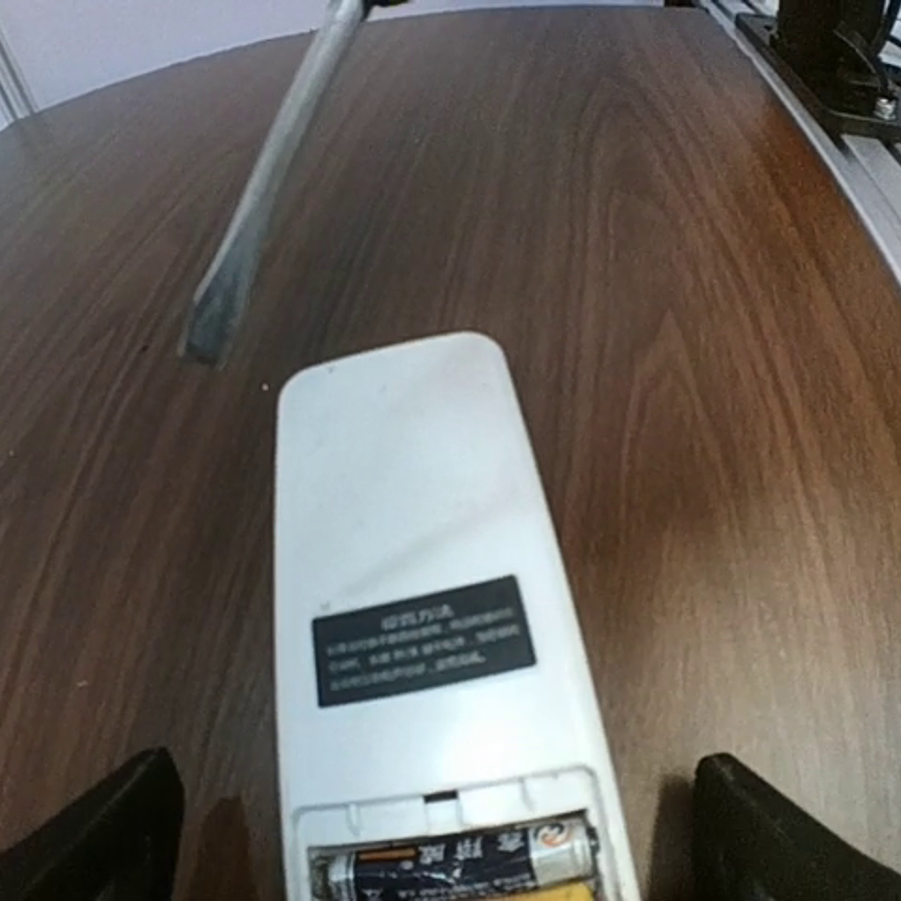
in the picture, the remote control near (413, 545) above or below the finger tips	above
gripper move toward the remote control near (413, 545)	0.004 m to the left, 0.027 m up, 0.035 m forward
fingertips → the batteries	0.015 m
